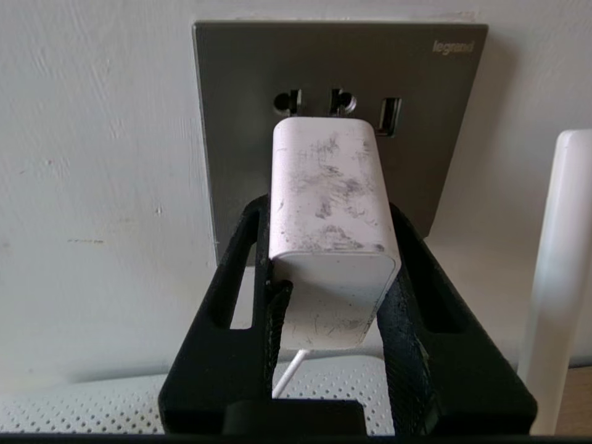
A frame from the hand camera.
Pixel (229, 181): how much farther than pixel (412, 323) (mm)?
61 mm
What's the range from the camera to pixel (407, 201) (mm)?
157 mm
What's the distance from my viewpoint to pixel (156, 174) (mm)?
147 mm
Can you measure pixel (412, 323) to pixel (211, 263) (mm)?
111 mm
